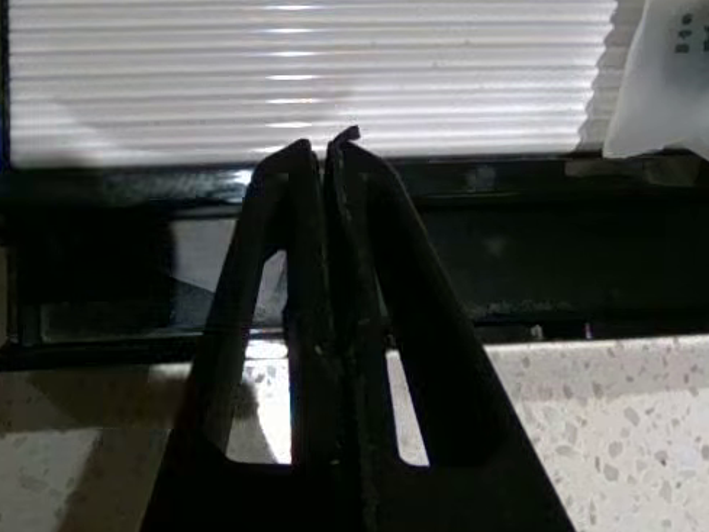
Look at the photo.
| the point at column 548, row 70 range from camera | 0.20 metres |
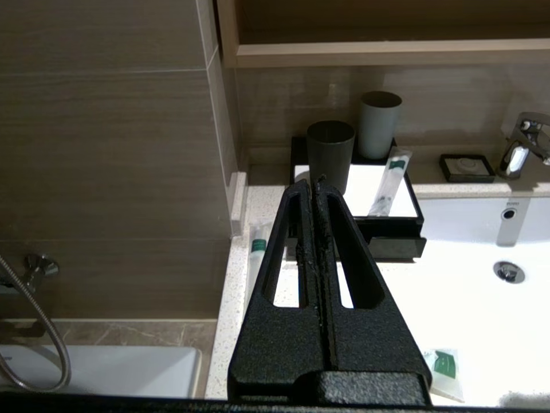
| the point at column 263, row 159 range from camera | 0.83 metres |
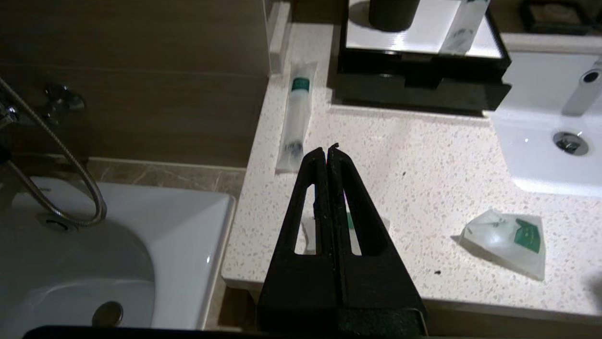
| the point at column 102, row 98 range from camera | 0.55 metres |
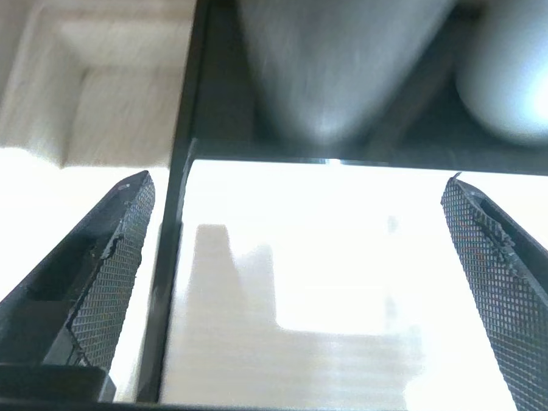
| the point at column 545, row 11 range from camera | 0.14 metres |
